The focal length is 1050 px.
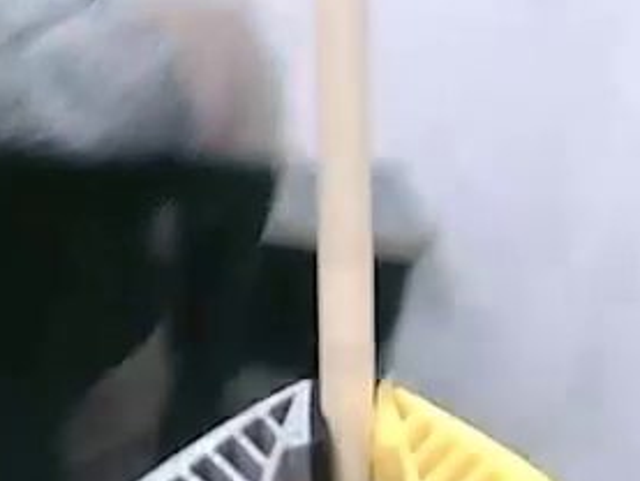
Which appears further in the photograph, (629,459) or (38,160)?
(629,459)

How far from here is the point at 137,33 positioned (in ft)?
1.977

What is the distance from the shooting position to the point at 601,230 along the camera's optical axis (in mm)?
1415

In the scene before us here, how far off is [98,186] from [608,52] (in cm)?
95.5

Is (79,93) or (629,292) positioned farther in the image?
(629,292)

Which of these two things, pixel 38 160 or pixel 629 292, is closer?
pixel 38 160

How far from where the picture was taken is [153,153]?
62.8cm

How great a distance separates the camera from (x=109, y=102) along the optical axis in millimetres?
595

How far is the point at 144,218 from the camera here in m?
0.675

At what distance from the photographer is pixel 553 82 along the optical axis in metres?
1.506

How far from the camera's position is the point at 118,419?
0.758 m

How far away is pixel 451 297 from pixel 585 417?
0.348 meters

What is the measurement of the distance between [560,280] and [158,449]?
84.7 cm

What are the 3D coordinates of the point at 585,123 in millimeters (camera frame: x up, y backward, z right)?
(163, -1448, 372)

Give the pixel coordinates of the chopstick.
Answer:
(343, 91)

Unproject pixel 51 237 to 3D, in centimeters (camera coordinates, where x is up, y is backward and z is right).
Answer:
(0.2, -64.5, -16.0)

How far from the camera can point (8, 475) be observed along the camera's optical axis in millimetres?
712

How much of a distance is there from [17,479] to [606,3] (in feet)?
3.399
